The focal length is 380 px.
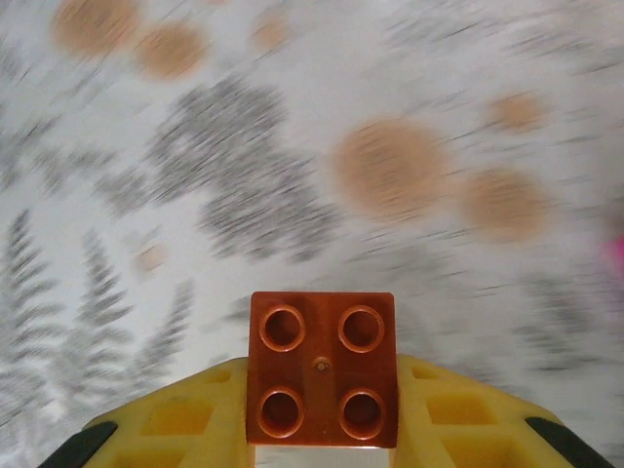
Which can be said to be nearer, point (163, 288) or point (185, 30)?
point (163, 288)

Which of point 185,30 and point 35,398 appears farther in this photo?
point 185,30

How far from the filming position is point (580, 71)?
0.15 meters

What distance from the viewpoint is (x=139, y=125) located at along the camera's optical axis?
15.1 centimetres

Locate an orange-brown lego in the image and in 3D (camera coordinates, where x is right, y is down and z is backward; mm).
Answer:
(323, 369), at (2, 28, -78)

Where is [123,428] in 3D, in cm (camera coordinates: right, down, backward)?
(-3.1, 3.2, -6.1)

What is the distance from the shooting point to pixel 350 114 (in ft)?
0.48

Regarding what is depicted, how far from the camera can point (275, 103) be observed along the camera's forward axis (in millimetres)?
150

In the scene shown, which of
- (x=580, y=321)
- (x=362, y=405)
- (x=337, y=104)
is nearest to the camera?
(x=362, y=405)

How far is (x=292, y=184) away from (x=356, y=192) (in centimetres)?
2.3

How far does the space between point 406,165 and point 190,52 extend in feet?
0.34

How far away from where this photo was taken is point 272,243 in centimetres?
13.5

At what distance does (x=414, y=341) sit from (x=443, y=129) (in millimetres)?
79

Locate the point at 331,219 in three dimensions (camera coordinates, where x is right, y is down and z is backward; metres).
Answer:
(0.006, -0.005, -0.136)

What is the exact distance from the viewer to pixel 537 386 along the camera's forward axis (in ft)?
0.38

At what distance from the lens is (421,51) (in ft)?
0.50

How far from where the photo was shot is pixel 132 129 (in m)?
0.15

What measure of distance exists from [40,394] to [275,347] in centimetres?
10.0
